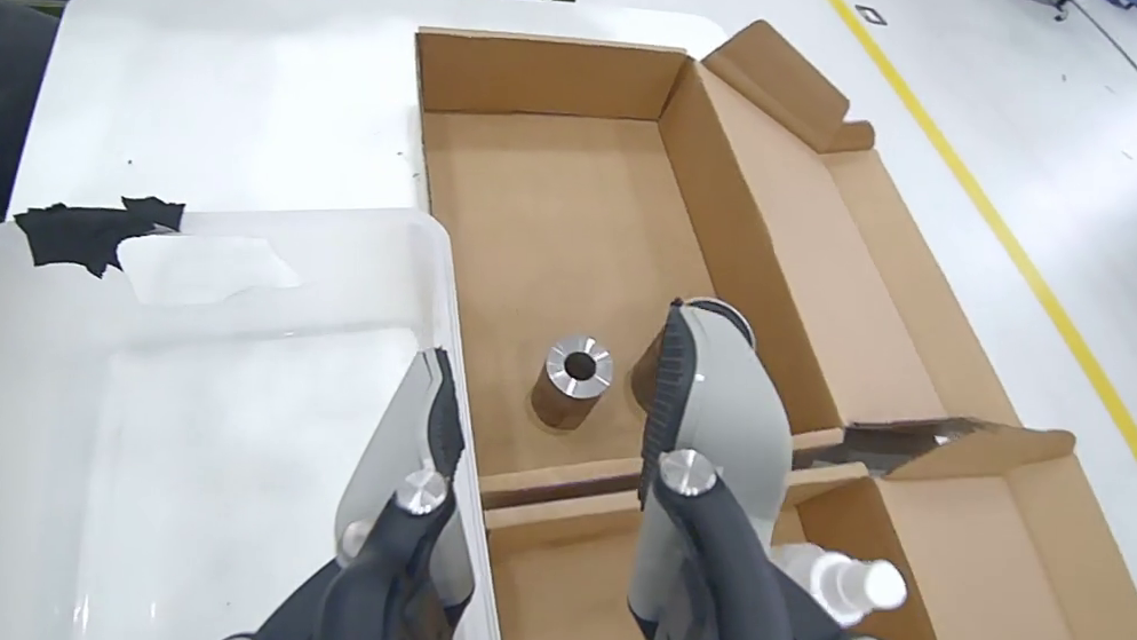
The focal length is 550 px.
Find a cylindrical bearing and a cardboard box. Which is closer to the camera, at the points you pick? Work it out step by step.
Cylindrical bearing: pixel (577, 372), depth ≈ 31.5 cm
Cardboard box: pixel (602, 183), depth ≈ 43.3 cm
Depths: 31.5 < 43.3
Closer: cylindrical bearing
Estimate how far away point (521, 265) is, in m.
0.383
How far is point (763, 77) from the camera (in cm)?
46.1
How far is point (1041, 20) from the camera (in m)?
2.695
